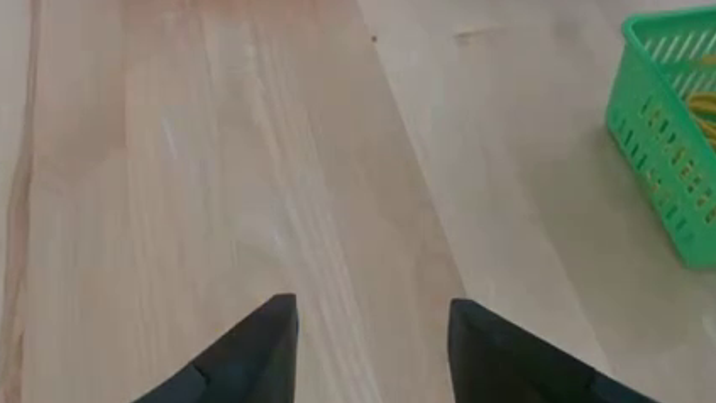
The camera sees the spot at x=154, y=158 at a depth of 26.7cm.
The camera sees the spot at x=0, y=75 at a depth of 29.0cm.
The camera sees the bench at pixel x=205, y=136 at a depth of 27.6cm.
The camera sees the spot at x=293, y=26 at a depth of 32.1cm.
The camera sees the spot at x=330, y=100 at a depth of 29.3cm.
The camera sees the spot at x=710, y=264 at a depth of 24.4cm.
